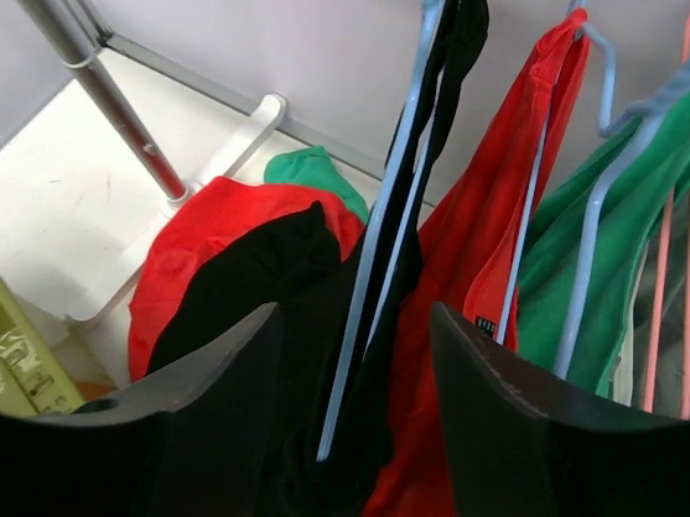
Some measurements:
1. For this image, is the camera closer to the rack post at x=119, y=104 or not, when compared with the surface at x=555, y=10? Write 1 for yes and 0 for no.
0
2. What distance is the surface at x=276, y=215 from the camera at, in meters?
0.567 meters
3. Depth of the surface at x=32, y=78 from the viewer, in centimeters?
71.7 centimeters
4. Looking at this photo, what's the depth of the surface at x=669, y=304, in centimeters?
23.9 centimeters
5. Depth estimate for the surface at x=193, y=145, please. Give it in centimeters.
64.8 centimeters
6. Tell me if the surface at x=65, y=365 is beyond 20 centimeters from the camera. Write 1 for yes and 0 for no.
1
